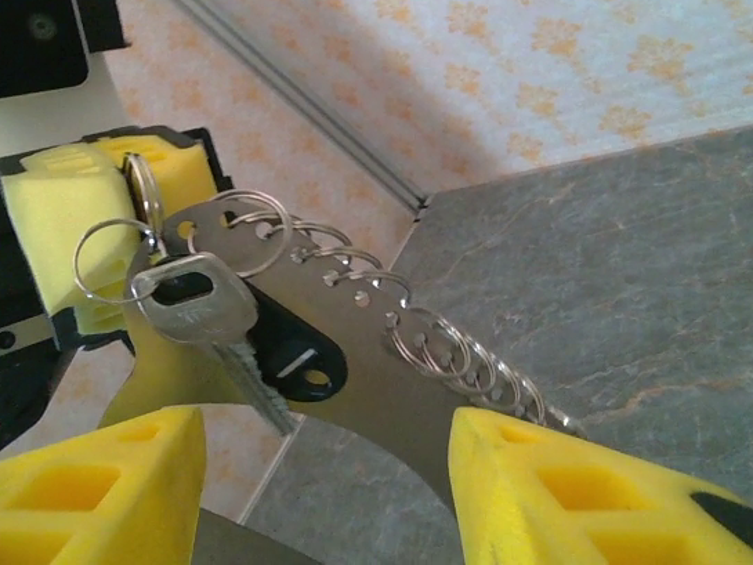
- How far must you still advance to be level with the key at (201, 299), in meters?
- approximately 0.028 m
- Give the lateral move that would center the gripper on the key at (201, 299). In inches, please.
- left: 1.1 in
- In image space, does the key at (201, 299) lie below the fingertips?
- no
